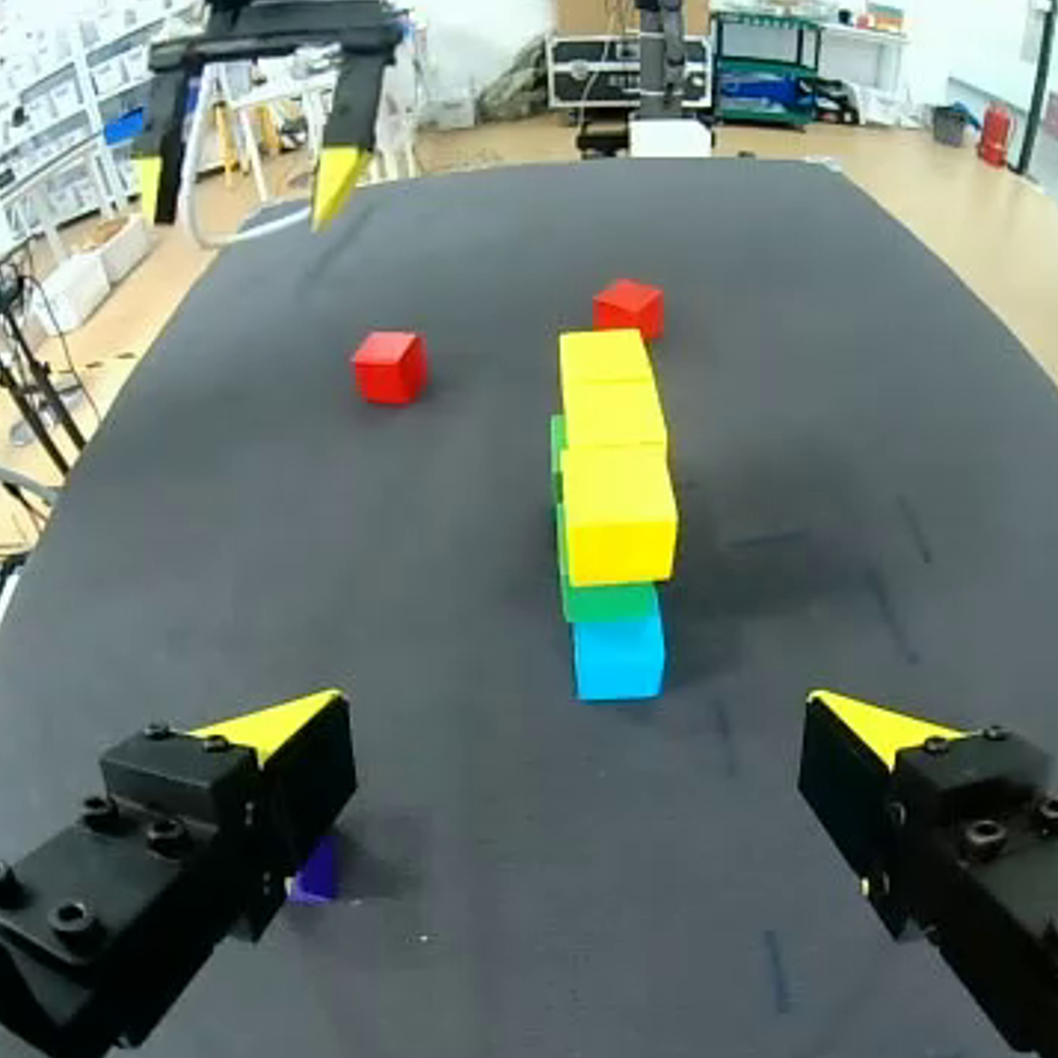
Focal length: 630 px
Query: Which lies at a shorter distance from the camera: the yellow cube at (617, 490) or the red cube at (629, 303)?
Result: the yellow cube
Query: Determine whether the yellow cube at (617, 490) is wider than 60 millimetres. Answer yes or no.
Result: no
